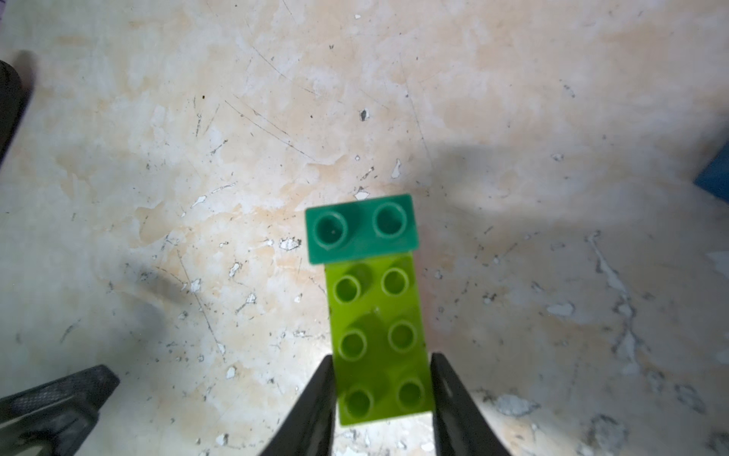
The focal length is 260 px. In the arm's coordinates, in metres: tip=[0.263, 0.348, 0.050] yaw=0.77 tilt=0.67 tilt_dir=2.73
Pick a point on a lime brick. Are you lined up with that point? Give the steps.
Lime brick: at (379, 336)
Spot straight below the gripper: (377, 367)
Gap right in the image ≈ 0.005 m
Gap up in the image ≈ 0.014 m
Image right, in the arm's axes = (cos(yaw), sin(yaw)) = (cos(0.77), sin(0.77)) = (0.718, 0.696)
Image up, in the arm's axes = (-sin(yaw), cos(yaw)) = (-0.696, 0.718)
Move = gap right × image right + gap up × image up = 0.005 × (0.718, 0.696) + 0.014 × (-0.696, 0.718) = (-0.006, 0.014) m
New position = tip + move = (0.263, 0.348) + (-0.006, 0.014) = (0.257, 0.362) m
Distance to move = √((-0.006)² + 0.014²) = 0.015 m
Lined up (within 0.02 m)? 0.015 < 0.02, so yes
